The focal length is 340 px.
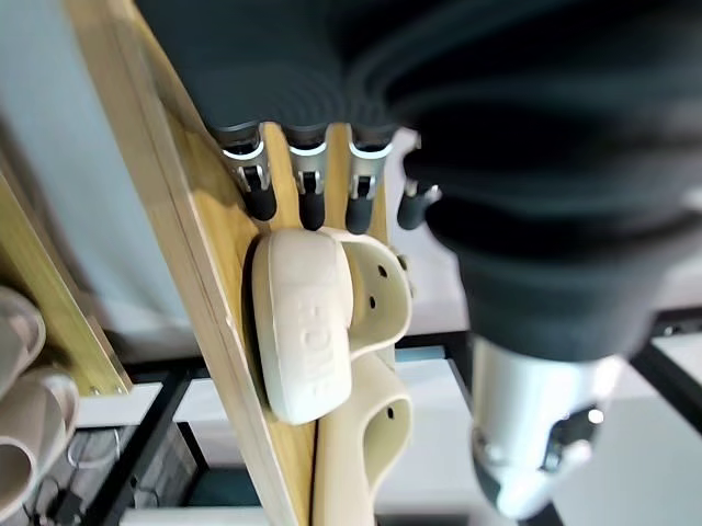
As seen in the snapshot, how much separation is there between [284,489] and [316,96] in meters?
0.14

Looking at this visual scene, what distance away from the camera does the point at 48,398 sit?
34.4 centimetres

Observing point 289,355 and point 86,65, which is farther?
point 289,355

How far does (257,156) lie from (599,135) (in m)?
0.08

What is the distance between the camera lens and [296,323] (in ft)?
0.38

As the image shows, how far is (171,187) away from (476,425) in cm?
9.1

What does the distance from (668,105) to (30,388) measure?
1.562ft

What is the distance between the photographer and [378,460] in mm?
264

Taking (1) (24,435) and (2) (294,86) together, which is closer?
(2) (294,86)

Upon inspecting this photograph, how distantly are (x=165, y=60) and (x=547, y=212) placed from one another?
81 mm

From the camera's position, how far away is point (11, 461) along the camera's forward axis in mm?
279

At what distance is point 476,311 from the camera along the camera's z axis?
0.229 feet

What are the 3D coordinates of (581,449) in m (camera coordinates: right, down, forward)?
(0.053, 0.040, 0.081)

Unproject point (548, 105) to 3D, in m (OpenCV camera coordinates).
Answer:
(0.024, -0.022, 0.043)

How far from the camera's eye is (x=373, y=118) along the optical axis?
0.07 m

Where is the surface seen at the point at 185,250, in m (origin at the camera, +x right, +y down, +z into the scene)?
(-0.044, -0.008, 0.086)

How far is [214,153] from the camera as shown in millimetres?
98

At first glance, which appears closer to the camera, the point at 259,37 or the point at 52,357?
the point at 259,37

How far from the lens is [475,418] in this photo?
0.269ft

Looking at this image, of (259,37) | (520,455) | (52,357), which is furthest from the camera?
(52,357)

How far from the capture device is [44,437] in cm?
32.2

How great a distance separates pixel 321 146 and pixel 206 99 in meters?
0.04

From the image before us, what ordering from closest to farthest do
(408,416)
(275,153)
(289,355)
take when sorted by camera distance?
(289,355), (275,153), (408,416)
